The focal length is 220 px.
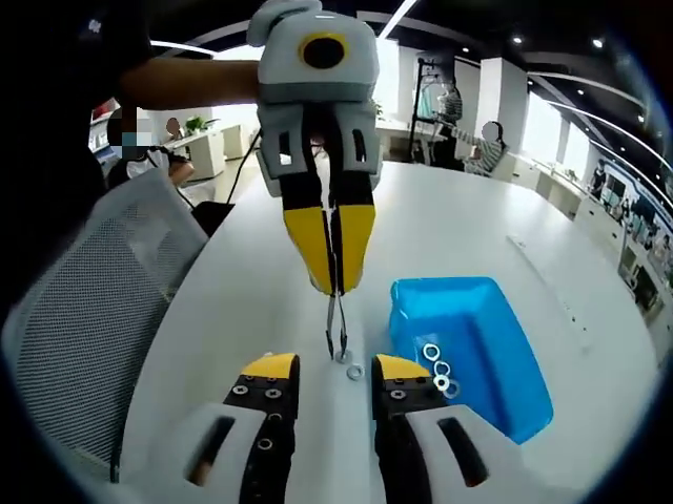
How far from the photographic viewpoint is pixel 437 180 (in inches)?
23.69

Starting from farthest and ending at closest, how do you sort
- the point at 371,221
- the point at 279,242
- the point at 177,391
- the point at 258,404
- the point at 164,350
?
the point at 279,242 → the point at 164,350 → the point at 177,391 → the point at 371,221 → the point at 258,404

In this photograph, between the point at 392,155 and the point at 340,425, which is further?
the point at 392,155

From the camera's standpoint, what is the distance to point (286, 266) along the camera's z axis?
0.932 feet

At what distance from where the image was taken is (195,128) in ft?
8.418

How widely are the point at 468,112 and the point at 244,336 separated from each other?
15.083 feet

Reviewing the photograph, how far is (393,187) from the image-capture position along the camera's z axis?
518 mm

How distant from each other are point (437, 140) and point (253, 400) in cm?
236.0

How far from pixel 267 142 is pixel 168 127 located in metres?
4.279

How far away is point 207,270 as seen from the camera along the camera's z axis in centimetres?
27.1

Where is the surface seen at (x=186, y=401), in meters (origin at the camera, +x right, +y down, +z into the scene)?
(-0.137, 0.131, 0.133)

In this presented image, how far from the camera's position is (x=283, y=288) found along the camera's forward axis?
25.4 cm

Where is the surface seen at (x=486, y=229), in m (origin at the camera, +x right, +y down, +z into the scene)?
(0.306, -0.056, 0.383)

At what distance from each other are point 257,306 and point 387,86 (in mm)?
4044

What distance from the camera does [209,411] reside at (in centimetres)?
5.3

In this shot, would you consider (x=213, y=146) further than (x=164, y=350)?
Yes

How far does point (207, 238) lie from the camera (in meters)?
0.332
